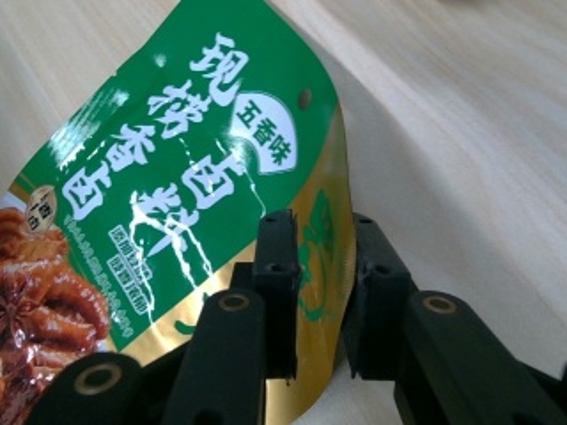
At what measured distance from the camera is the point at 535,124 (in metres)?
0.130

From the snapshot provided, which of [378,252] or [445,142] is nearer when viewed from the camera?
[378,252]

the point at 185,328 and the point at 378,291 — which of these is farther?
the point at 185,328

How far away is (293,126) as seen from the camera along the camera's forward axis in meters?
0.144

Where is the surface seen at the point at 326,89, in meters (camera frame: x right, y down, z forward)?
(0.016, -0.045, 0.139)

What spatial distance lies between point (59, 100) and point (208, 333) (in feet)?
0.595

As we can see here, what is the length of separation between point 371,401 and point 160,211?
0.106 m

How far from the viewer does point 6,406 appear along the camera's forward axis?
0.165 metres

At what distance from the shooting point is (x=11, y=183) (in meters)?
0.193

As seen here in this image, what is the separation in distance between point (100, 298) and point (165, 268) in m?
0.032

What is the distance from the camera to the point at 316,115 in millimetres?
140

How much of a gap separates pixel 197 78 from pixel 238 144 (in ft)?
0.115

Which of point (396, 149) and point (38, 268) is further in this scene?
point (38, 268)

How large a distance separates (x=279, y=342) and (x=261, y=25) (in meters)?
0.124

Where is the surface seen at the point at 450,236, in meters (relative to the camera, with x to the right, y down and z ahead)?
(0.058, 0.008, 0.134)

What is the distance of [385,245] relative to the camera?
8.7 cm

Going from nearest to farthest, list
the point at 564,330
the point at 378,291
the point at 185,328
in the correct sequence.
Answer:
the point at 378,291
the point at 564,330
the point at 185,328

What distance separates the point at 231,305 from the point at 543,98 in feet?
0.415

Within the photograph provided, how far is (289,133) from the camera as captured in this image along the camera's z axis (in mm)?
144

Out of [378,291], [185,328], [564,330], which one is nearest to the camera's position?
[378,291]

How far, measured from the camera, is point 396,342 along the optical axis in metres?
0.077

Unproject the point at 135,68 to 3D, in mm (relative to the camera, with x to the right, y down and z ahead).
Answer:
(-66, -64, 169)

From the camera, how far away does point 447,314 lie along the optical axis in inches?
2.63
